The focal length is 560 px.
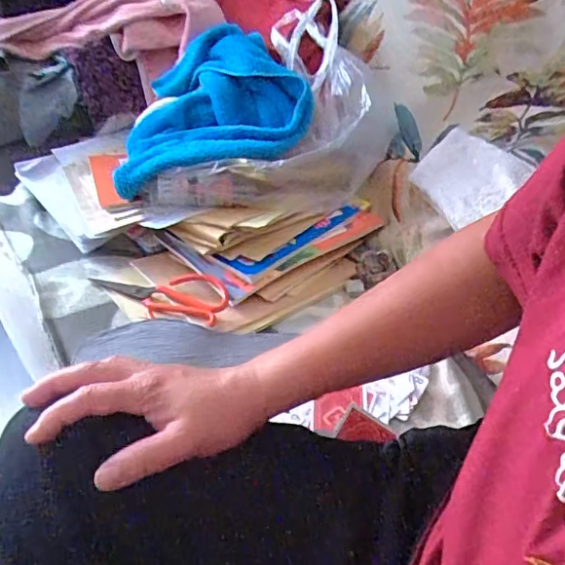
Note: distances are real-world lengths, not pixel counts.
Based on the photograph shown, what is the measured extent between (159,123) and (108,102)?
15.5 centimetres

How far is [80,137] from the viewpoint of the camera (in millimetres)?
900

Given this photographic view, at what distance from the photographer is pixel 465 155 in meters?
0.702

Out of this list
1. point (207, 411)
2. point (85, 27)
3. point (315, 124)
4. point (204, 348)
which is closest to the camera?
point (207, 411)

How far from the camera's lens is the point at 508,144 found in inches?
28.01

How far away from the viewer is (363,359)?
38.9 cm

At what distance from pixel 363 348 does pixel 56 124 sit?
709mm

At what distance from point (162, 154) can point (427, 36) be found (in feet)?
1.398

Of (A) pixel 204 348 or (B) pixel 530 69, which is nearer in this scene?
(A) pixel 204 348

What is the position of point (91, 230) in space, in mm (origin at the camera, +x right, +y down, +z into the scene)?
(-244, -66, 714)

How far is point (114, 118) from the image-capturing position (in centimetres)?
88.0

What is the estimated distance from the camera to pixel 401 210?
756mm

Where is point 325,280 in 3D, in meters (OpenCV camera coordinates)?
(0.055, -0.003, 0.714)

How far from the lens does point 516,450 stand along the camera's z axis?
0.215 metres

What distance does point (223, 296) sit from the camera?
0.656m

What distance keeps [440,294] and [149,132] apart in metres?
0.516

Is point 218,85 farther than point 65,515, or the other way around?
point 218,85

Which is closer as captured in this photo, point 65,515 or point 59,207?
point 65,515

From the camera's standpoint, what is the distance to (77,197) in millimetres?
773

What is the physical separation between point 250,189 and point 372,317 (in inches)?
14.43

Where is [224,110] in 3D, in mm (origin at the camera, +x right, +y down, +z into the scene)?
(-77, -229, 747)

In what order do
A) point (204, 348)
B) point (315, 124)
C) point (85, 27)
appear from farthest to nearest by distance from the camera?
point (85, 27) > point (315, 124) > point (204, 348)

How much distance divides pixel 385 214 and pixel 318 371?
445 millimetres
